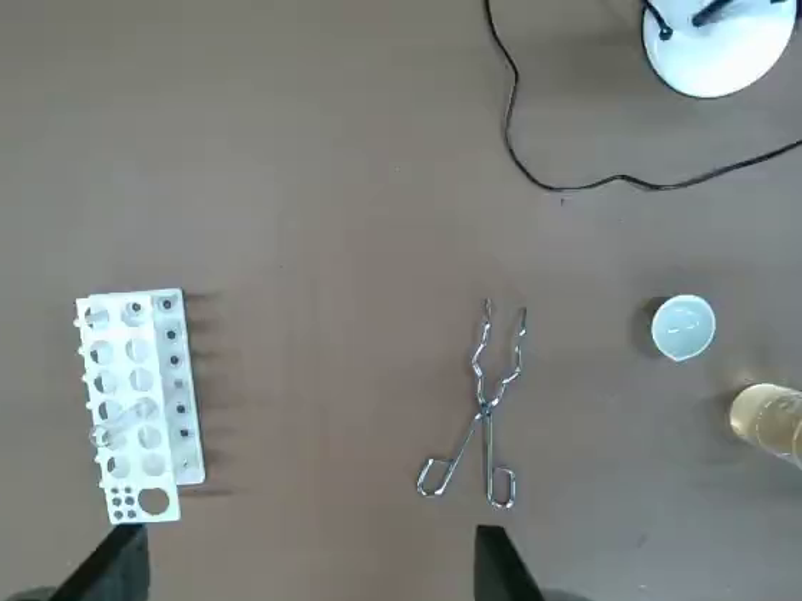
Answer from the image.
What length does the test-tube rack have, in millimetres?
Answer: 222 mm
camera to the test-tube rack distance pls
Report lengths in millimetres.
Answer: 522 mm
